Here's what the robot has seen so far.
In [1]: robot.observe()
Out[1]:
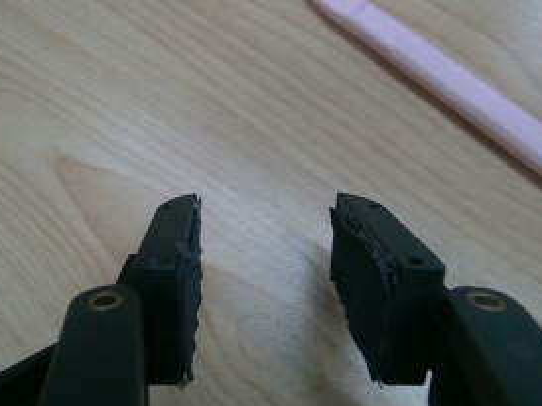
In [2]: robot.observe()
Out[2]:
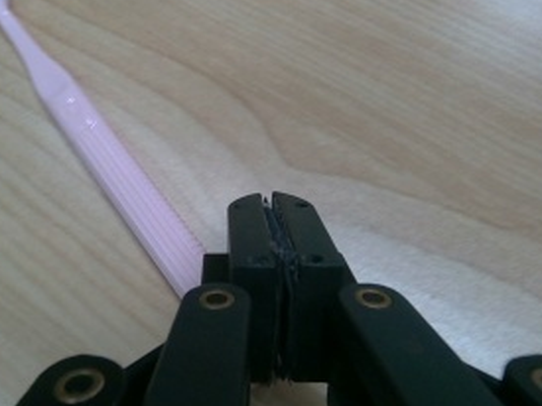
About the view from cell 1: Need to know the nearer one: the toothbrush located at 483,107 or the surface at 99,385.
The surface at 99,385

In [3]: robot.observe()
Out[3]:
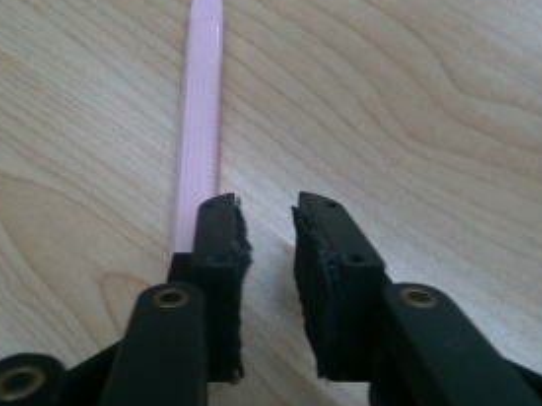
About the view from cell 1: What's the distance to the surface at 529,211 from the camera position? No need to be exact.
13 cm

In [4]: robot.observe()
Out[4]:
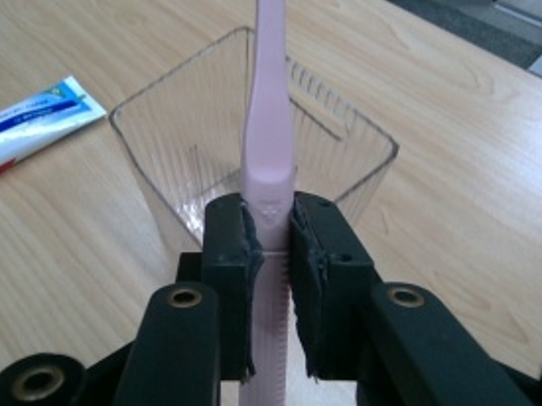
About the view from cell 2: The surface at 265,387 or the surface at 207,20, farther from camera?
The surface at 207,20

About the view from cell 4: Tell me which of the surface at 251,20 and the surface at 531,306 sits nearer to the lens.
The surface at 531,306

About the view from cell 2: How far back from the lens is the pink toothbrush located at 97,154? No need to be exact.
13 cm

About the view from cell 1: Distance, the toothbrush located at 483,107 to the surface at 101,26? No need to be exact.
14 cm

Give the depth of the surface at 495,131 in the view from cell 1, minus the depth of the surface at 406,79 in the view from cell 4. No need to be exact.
-24 cm

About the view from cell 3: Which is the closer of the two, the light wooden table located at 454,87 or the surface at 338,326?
The surface at 338,326

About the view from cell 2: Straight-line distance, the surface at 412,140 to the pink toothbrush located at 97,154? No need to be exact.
10 cm

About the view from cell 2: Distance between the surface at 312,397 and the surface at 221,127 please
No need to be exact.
8 cm

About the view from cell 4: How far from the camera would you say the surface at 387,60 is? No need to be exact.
39 cm

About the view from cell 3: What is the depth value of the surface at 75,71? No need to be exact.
15 cm

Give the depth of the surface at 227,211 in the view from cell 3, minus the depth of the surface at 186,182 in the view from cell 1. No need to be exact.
-4 cm

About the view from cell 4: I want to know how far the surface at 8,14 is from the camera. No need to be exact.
41 cm

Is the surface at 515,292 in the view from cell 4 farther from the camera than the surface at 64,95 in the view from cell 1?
Yes

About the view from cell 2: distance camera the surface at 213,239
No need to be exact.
12 cm

